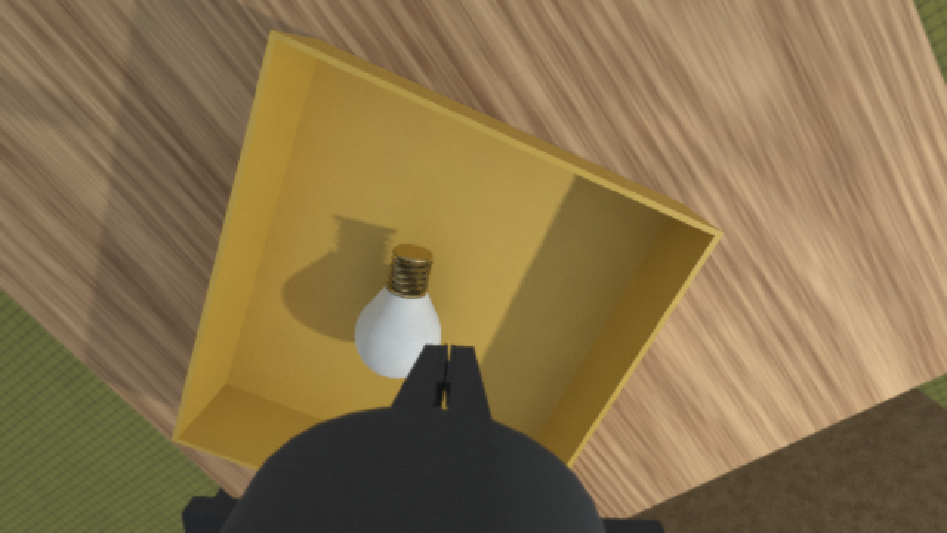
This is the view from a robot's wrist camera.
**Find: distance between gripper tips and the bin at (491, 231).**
That's about 6.0 in.

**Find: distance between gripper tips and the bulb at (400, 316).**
That's about 4.7 in.

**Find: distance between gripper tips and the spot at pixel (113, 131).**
That's about 11.2 in.

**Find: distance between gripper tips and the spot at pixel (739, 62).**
That's about 9.5 in.

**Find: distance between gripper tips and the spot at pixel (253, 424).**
That's about 9.5 in.

